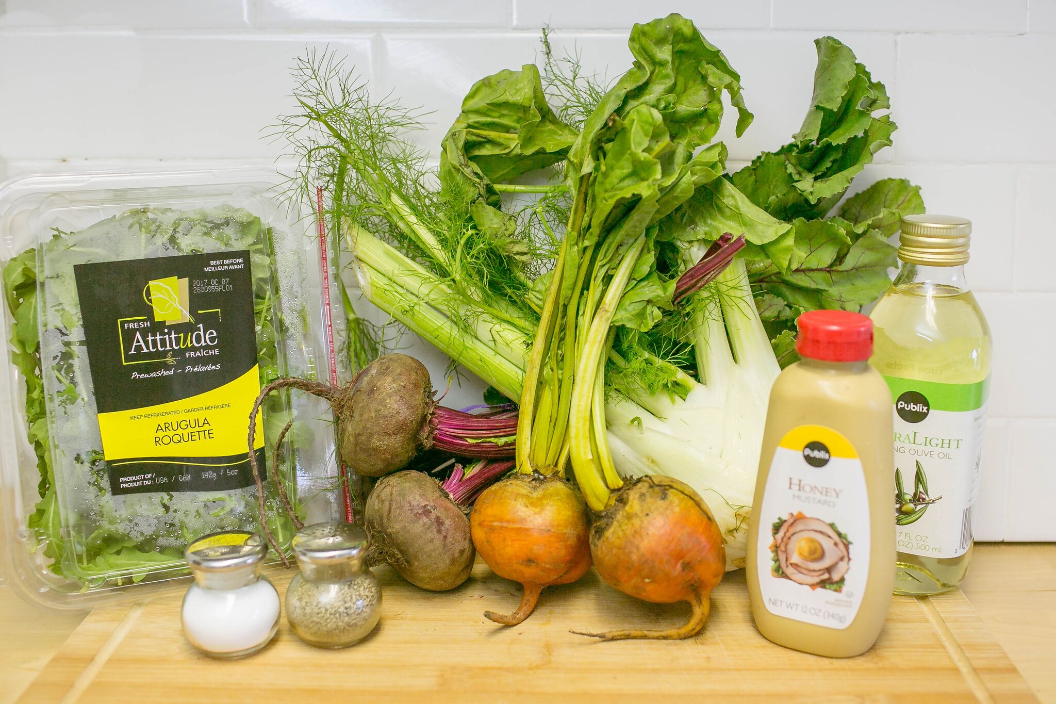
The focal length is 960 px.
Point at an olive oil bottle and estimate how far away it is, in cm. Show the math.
Location: (934, 399)
Endpoints: (934, 215), (934, 592)
Apparent size = 592 − 215 = 377 px
Actual size ≈ 21.4 cm
Distance = focal length × actual size ÷ apparent size = 960 × 21.4 ÷ 377 = 54.5 cm
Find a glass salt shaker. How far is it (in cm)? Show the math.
Location: (229, 595)
Endpoints: (226, 531), (232, 656)
Apparent size = √((232 − 226)² + (656 − 531)²) = 125 px
Actual size ≈ 6.7 cm
Distance = focal length × actual size ÷ apparent size = 960 × 6.7 ÷ 125 = 51.5 cm
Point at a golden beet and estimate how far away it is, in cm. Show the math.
Location: (660, 550)
Endpoints: (639, 480), (686, 637)
Apparent size = √((686 − 639)² + (637 − 480)²) = 164 px
Actual size ≈ 8.8 cm
Distance = focal length × actual size ÷ apparent size = 960 × 8.8 ÷ 164 = 51.5 cm
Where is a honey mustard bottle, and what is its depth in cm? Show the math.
Location: (826, 494)
Endpoints: (817, 652), (835, 310)
Apparent size = √((835 − 817)² + (652 − 310)²) = 342 px
Actual size ≈ 17.6 cm
Distance = focal length × actual size ÷ apparent size = 960 × 17.6 ÷ 342 = 49.4 cm
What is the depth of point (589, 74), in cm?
66.4
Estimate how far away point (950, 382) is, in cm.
53.4
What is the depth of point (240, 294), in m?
0.59
